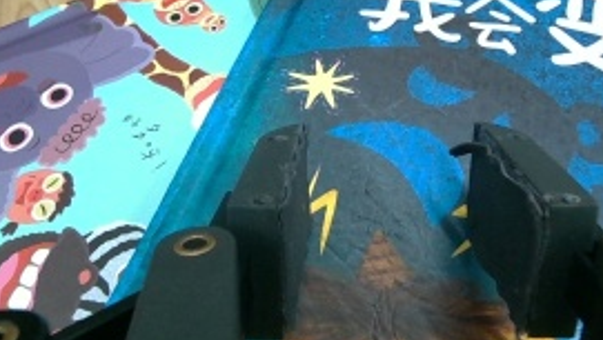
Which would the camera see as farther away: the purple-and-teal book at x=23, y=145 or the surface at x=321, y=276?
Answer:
the purple-and-teal book at x=23, y=145
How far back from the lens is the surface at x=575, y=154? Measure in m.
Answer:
0.111 metres
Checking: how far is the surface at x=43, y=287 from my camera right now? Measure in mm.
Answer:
119 millimetres
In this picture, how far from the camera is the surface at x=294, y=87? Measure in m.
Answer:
0.129 metres
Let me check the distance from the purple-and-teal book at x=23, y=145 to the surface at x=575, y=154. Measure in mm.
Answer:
144 millimetres
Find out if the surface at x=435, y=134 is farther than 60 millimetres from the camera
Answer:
yep
